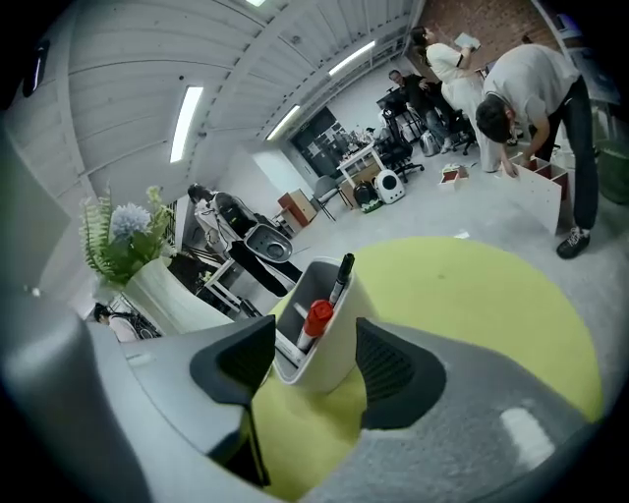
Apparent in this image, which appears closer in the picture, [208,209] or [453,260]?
[453,260]

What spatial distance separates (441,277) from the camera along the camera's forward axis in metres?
0.142

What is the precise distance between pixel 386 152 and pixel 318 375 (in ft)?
8.451

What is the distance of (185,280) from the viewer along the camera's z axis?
10.085 feet

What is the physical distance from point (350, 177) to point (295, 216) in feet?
6.847

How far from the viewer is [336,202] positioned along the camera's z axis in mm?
3616

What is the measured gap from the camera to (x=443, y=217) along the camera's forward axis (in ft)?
3.279

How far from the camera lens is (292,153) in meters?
4.384

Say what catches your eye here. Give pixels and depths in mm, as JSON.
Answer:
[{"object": "pen holder", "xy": [319, 329], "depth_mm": 113}]

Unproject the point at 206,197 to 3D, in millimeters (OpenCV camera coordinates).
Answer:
(-1032, -467, 1217)

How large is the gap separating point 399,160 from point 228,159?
13.536 feet

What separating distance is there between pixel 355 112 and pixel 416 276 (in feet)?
16.360

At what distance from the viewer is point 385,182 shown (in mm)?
1650

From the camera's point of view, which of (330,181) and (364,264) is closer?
(364,264)

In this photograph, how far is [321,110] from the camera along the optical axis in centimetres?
348.2

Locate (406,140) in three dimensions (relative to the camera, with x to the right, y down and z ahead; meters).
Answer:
(1.341, -1.539, 1.700)

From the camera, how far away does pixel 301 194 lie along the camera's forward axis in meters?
3.956

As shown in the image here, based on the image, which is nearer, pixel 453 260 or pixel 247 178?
pixel 453 260
